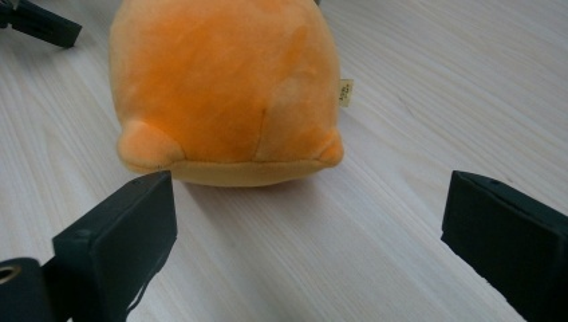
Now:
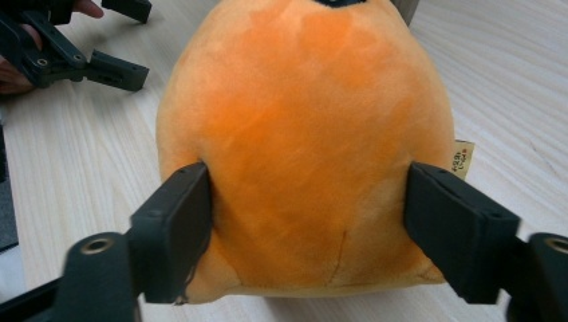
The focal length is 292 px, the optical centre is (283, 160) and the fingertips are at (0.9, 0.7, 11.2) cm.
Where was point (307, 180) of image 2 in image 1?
[237, 69]
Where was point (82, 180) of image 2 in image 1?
[8, 125]
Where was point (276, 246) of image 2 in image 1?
[214, 122]
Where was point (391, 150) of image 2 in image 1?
[295, 58]
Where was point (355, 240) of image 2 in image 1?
[271, 118]
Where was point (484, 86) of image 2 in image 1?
[369, 57]
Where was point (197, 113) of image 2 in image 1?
[151, 19]
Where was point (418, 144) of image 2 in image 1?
[314, 60]
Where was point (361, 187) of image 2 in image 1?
[274, 78]
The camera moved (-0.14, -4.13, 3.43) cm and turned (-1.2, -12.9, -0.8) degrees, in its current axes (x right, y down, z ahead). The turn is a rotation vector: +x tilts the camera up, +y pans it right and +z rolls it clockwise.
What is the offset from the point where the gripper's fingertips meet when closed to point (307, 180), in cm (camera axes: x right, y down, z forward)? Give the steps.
In image 1: (237, 69)
Lens distortion: small
Without the rotation = (237, 69) rotated by (1.2, 12.9, 0.8) degrees = (304, 63)
Parallax in y = 63 - 180 = -117 px
Pixels from centre = 63 - 160 = -97 px
Depth = (focal length * move down - pixels from centre * move ahead) / parallax = (292 * (-4.13) - (-97) * 3.43) / (-117) = (-1205.96 - (-332.71)) / (-117) = -873.25 / (-117) = 7.5 cm
Right of the camera = (x - centre x) * depth / focal length = (307 - 283) * 7.5 / 292 = 0.6 cm
Down from the camera = (y - centre y) * depth / focal length = (180 - 160) * 7.5 / 292 = 0.5 cm
From the fingertips = (right, down, depth) - fingertips = (0.6, 0.5, 7.5) - (0.9, 0.7, 11.2) = (-0.3, -0.2, -3.7) cm
Between the fingers? maybe
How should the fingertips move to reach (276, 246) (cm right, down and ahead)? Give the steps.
In image 1: (214, 122)
Lens distortion: small
Without the rotation = (214, 122) rotated by (1.2, 12.9, 0.8) degrees = (281, 116)
Parallax in y = 116 - 246 = -130 px
Pixels from centre = 116 - 160 = -44 px
Depth = (focal length * move down - pixels from centre * move ahead) / parallax = (292 * (-4.13) - (-44) * 3.43) / (-130) = (-1205.96 - (-150.92)) / (-130) = -1055.04 / (-130) = 8.1 cm
Right of the camera = (x - centre x) * depth / focal length = (276 - 283) * 8.1 / 292 = -0.2 cm
Down from the camera = (y - centre y) * depth / focal length = (246 - 160) * 8.1 / 292 = 2.4 cm
From the fingertips = (right, down, depth) - fingertips = (-0.2, 2.4, 8.1) - (0.9, 0.7, 11.2) = (-1.1, 1.7, -3.1) cm
Between the fingers? maybe
